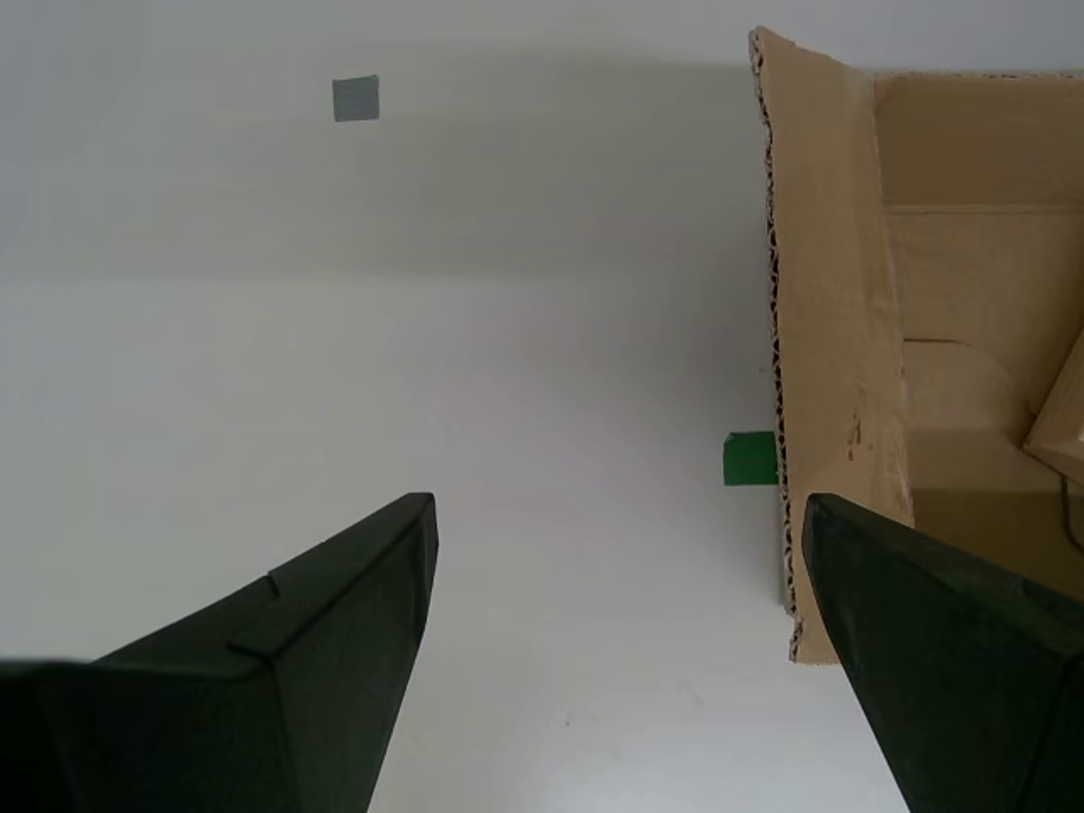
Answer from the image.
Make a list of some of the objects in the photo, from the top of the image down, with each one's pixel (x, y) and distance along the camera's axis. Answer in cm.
- brown cardboard box: [927, 231]; 31.9 cm
- green square: [749, 458]; 31.7 cm

